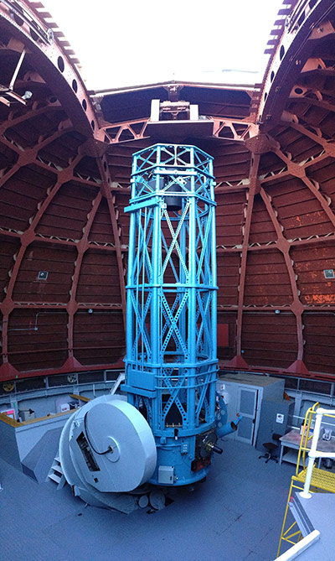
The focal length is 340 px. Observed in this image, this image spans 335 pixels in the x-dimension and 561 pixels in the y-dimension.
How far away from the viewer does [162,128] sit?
40.2 ft

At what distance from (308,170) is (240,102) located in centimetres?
376

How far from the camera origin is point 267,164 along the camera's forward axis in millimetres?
14117

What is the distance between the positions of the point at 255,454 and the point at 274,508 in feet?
11.5

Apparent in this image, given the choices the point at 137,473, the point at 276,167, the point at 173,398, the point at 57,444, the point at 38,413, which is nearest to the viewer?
the point at 137,473

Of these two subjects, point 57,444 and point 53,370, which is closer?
point 57,444

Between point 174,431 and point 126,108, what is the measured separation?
38.3 ft

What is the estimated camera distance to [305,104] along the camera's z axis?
1105 centimetres

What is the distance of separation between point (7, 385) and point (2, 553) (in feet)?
29.7

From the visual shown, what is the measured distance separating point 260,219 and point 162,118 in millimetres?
6346

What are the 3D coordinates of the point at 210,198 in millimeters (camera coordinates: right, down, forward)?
(1328, -2528, 10344)

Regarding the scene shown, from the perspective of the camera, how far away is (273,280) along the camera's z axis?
637 inches

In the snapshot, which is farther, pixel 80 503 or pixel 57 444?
pixel 57 444

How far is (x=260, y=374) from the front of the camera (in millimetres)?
16625

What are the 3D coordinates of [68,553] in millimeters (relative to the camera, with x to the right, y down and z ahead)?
(-2207, 6053, 7469)

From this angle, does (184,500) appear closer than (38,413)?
Yes

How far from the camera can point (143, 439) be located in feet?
24.5

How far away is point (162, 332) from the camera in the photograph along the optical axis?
9.51 meters

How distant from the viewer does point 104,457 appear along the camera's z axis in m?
7.99

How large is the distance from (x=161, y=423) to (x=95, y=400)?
208 cm

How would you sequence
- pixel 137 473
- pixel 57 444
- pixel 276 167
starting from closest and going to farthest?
pixel 137 473
pixel 57 444
pixel 276 167

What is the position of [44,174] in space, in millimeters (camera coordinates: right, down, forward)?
(-5111, -4396, 13992)

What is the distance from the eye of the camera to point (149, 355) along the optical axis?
947 centimetres
